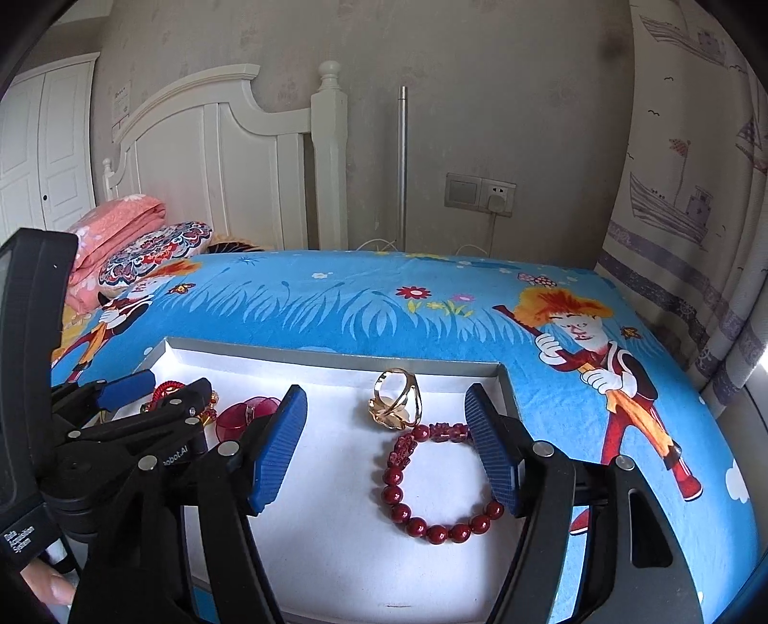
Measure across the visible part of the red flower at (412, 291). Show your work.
Actual span ~ 4.1 cm
Edge pixels: (396, 291), (430, 293)
Span in the image = sqrt((430 - 396)**2 + (293 - 291)**2) = 34 px
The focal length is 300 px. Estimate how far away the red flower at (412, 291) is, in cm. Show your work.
Depth = focal length * actual span / span in the image = 300 * 4.1 / 34 = 36.2 cm
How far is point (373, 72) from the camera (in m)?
0.557
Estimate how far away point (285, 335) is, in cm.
27.6
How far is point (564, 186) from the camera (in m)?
0.580
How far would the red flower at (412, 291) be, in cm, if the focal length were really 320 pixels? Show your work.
Depth = focal length * actual span / span in the image = 320 * 4.1 / 34 = 38.6 cm
